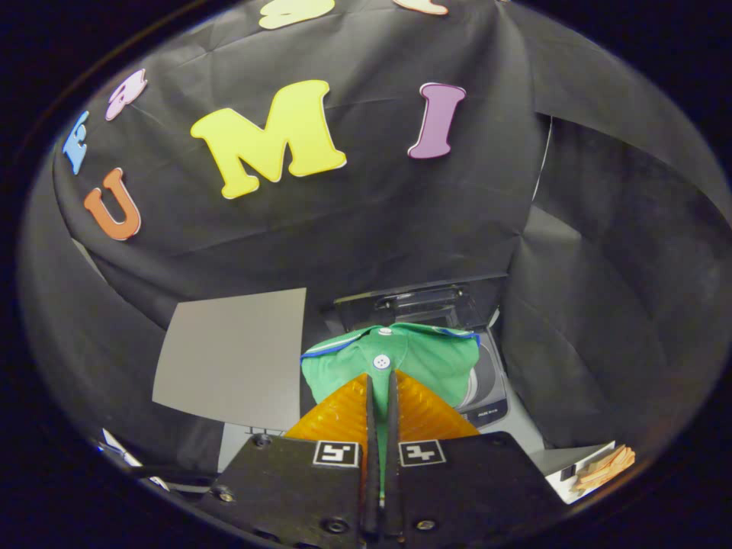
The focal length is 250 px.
depth of the point at 287,356 relative to the point at 437,443, how much more
Reply in plain English. My estimate is 317 millimeters.
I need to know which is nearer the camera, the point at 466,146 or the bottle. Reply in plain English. I don't see the bottle anywhere in the frame.
Determine whether the point at 383,255 is positioned farther from the camera than the flat grey board. Yep.
